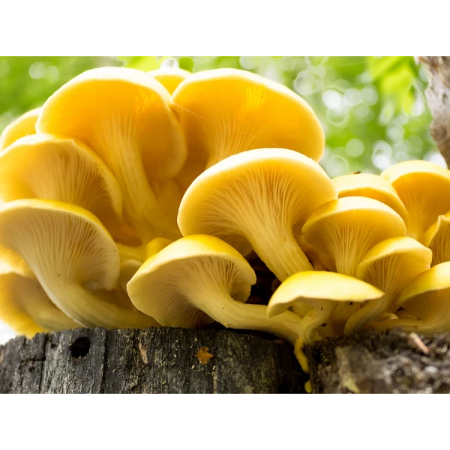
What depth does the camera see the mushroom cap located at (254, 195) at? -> Approximately 247 mm.
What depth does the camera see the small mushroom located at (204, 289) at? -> Approximately 253 mm.
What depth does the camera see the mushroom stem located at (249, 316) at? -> Approximately 252 mm.
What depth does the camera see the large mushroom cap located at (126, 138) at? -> Approximately 276 mm.
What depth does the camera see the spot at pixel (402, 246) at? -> Approximately 226 mm.
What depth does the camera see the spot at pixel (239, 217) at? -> Approximately 257 mm.
